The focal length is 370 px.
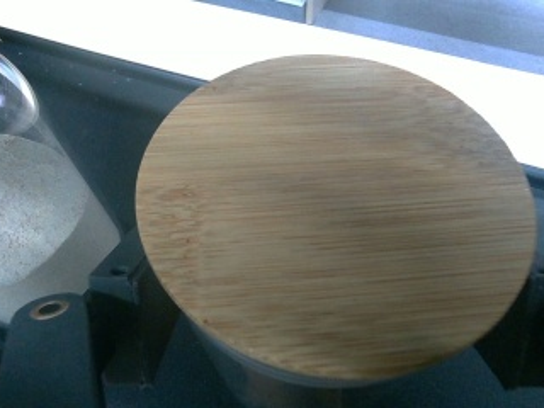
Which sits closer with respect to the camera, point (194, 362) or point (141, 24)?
point (194, 362)

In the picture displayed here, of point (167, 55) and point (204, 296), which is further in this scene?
point (167, 55)

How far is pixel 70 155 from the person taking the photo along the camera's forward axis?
18.6 centimetres

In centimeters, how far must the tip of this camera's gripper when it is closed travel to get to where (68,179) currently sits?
7.5

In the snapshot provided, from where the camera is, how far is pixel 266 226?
49mm

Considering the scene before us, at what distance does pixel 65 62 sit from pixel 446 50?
51.90 inches

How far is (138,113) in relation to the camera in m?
0.203

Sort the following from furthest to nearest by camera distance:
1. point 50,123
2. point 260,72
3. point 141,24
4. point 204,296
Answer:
1. point 141,24
2. point 50,123
3. point 260,72
4. point 204,296

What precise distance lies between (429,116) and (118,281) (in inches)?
2.41

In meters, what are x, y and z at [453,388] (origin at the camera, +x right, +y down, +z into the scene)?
(0.061, 0.062, 0.123)

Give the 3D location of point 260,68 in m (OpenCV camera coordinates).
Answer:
(-0.002, -0.024, 0.067)

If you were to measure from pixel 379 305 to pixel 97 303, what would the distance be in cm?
5.3

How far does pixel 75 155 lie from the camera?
186 mm

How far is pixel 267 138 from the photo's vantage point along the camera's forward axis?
5.8cm

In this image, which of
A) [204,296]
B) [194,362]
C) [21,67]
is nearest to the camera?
[204,296]

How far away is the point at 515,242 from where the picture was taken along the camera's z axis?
47 millimetres

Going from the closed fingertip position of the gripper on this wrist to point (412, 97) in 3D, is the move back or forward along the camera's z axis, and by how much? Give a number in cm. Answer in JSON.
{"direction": "back", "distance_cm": 5.1}

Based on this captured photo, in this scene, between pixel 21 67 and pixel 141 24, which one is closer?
pixel 21 67

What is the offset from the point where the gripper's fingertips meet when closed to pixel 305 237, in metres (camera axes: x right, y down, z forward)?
(-0.006, -0.002, -0.064)

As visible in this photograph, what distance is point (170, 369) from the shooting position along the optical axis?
0.127 meters

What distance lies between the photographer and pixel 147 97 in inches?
8.27

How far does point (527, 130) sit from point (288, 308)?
0.760ft

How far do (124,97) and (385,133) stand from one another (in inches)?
7.48

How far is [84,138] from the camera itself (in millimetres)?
192

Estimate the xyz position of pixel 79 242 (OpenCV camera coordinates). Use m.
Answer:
(-0.064, 0.013, 0.123)

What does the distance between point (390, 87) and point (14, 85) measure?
9.0cm

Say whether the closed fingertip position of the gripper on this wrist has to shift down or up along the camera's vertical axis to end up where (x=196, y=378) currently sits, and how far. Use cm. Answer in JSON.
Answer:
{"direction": "down", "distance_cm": 5.3}
